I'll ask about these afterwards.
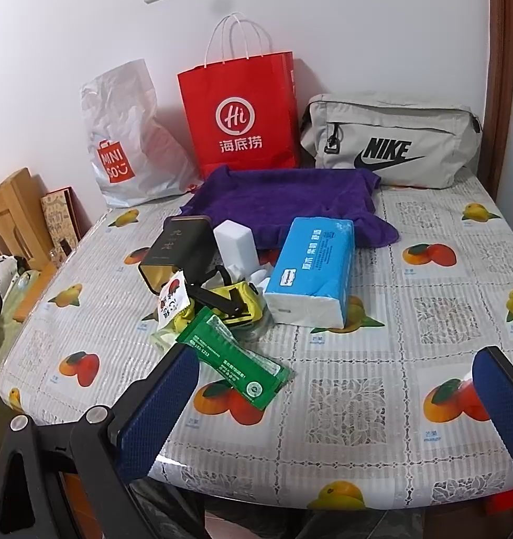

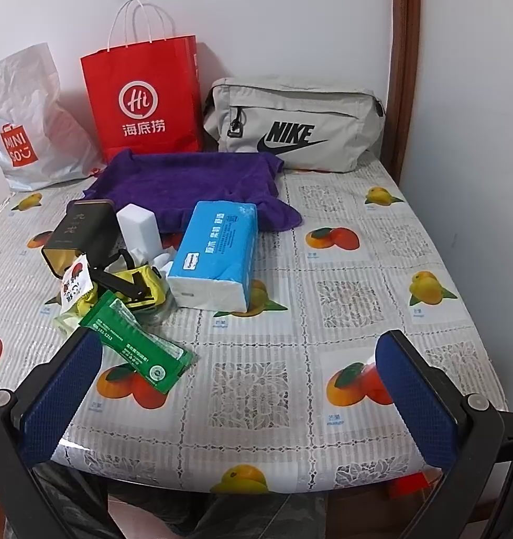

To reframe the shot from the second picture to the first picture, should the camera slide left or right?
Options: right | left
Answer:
left
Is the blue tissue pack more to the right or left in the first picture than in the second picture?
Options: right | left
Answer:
right
